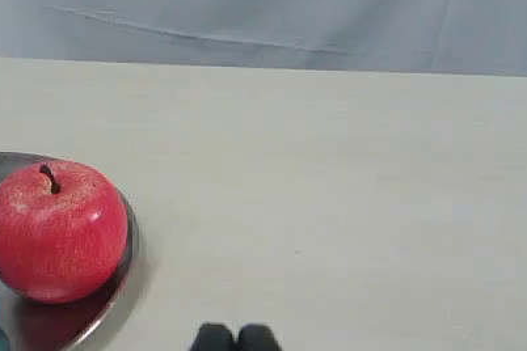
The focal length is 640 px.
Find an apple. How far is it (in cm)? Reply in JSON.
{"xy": [57, 219], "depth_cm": 35.4}
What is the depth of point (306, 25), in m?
1.023
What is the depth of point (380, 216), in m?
0.451
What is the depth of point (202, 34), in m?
1.054
